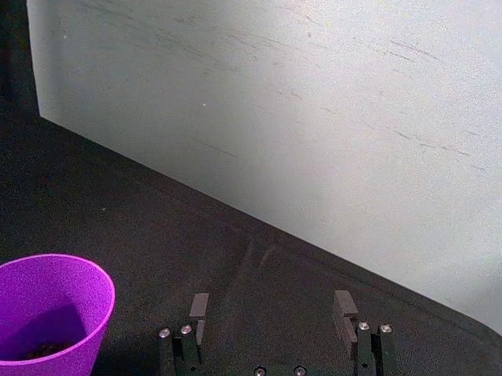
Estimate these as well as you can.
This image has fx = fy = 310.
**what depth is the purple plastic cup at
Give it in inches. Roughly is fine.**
7 in

